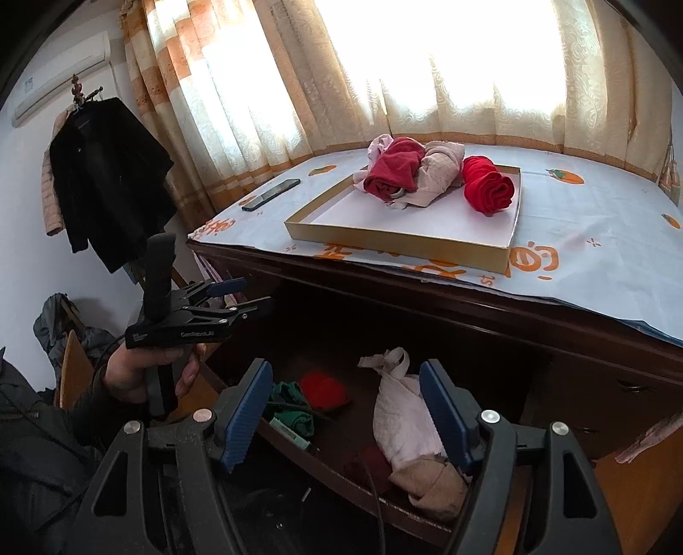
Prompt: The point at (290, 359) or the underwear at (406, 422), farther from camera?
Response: The farther one is the point at (290, 359).

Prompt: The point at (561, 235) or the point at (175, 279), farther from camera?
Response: The farther one is the point at (175, 279).

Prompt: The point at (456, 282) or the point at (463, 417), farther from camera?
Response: The farther one is the point at (456, 282).

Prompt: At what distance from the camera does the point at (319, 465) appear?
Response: It's 8 in away.

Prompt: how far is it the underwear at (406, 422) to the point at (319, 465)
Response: They're about 4 in apart.

